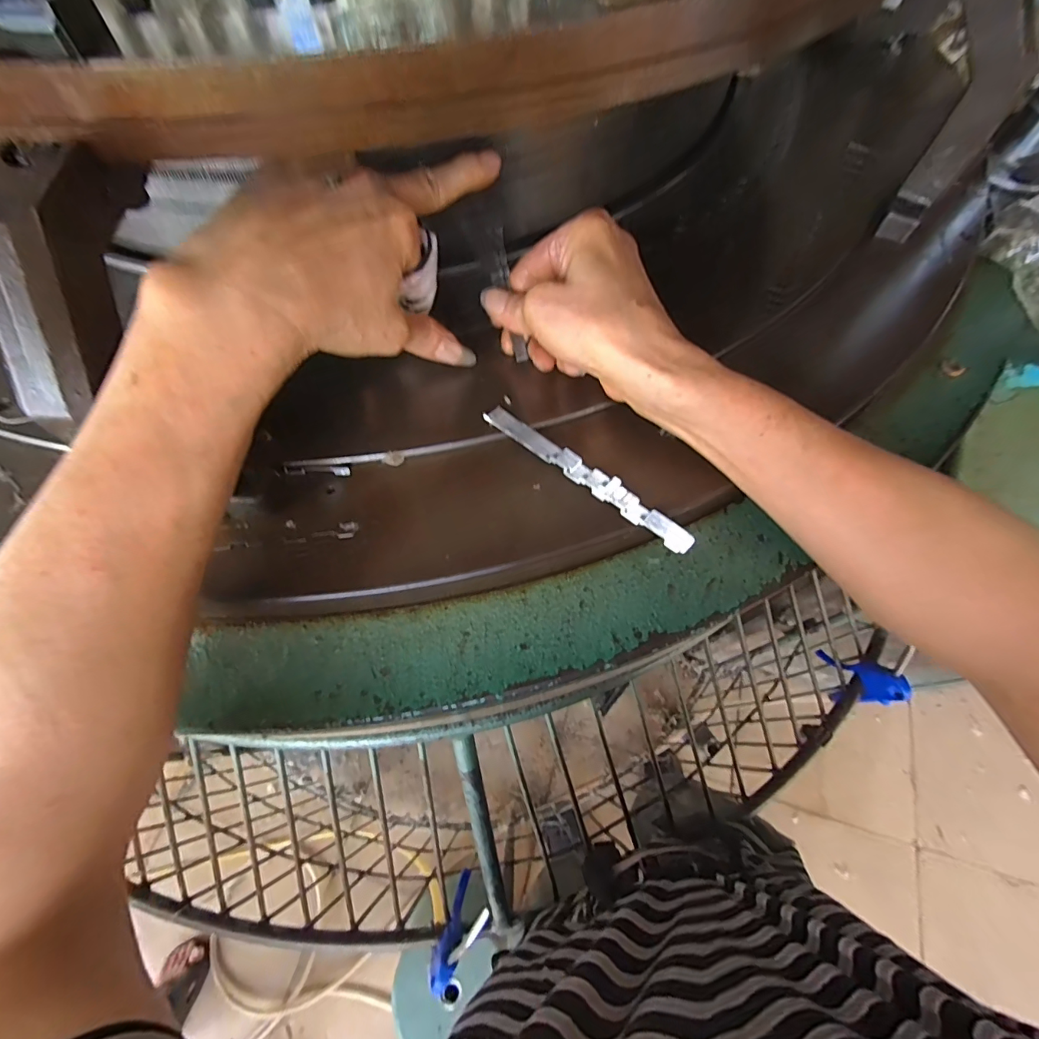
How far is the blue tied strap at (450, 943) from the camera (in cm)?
53.5
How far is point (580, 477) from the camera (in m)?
0.272
